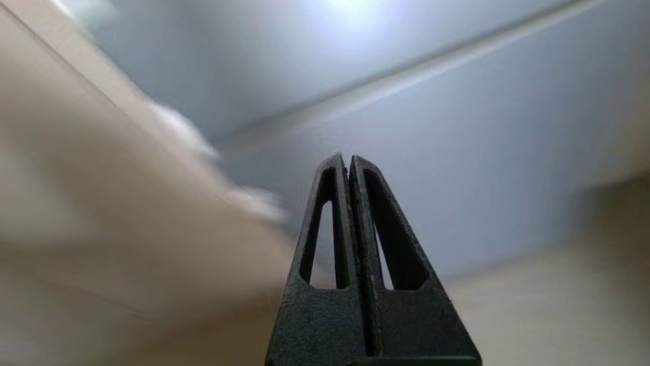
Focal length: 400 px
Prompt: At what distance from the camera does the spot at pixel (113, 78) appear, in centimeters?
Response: 53 cm

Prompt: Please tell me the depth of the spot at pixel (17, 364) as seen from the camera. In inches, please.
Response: 44 in

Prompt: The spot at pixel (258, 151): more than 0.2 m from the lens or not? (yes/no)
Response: Yes

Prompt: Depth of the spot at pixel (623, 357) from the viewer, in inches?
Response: 36 in

